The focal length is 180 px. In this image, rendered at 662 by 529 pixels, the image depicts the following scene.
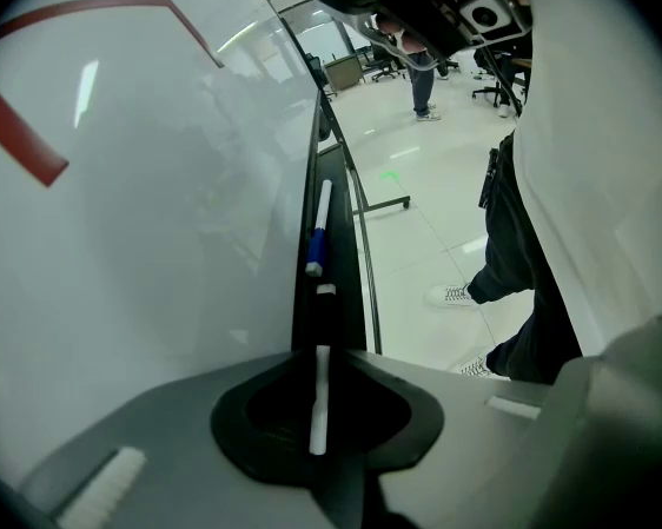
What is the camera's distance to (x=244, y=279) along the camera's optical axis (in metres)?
0.09

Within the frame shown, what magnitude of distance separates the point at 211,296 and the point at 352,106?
353.0 cm

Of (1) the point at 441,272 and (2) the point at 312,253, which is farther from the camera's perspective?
(1) the point at 441,272

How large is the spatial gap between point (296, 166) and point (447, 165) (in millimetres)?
1664

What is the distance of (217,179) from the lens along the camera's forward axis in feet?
0.25

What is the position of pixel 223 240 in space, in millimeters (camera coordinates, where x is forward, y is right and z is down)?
(76, -51, -11)

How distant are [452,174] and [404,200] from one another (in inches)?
21.14

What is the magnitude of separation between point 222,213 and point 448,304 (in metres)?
0.96

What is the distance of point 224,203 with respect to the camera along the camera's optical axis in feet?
0.26

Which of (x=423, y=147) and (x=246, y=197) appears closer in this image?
(x=246, y=197)

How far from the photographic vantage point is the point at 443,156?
4.337 feet

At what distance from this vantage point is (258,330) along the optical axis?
0.09 metres

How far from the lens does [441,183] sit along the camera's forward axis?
1.19m

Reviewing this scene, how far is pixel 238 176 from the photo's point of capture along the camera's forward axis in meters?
0.09

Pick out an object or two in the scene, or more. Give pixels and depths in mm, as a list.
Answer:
- whiteboard marker (318, 404): 99 mm
- dark tray (341, 301): 130 mm

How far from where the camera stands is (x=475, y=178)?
43.28 inches

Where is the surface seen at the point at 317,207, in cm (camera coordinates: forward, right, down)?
(17.6, -1.4, -5.8)

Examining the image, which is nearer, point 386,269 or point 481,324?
point 481,324
